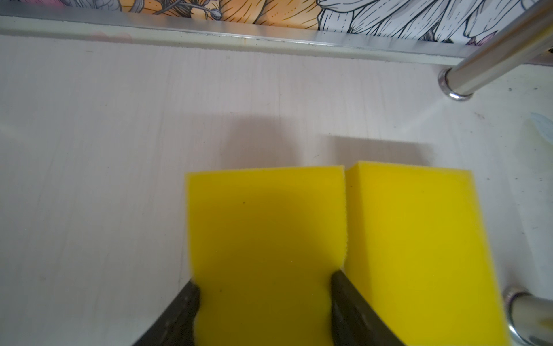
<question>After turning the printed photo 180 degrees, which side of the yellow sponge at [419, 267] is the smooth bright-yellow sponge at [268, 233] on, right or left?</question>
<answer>right</answer>
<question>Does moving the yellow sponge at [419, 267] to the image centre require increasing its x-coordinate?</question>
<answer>no</answer>
